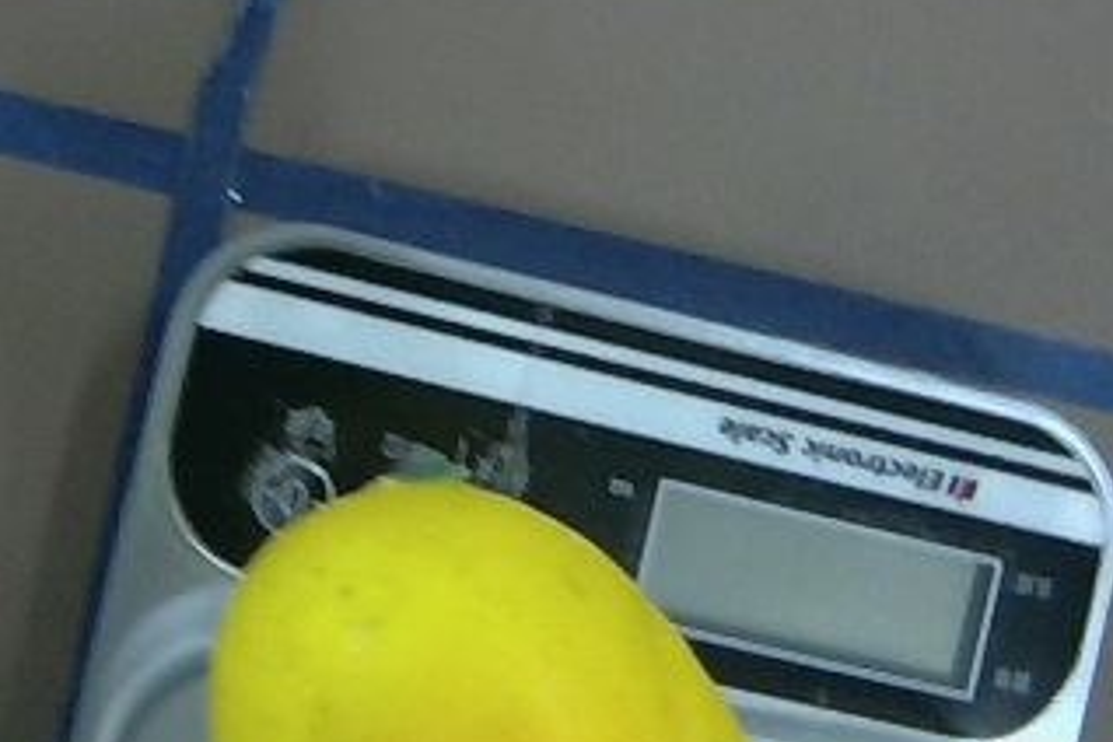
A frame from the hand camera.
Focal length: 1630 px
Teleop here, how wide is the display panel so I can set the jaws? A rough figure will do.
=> 2 centimetres
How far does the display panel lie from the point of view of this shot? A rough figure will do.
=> 23 centimetres
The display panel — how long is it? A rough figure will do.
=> 5 centimetres
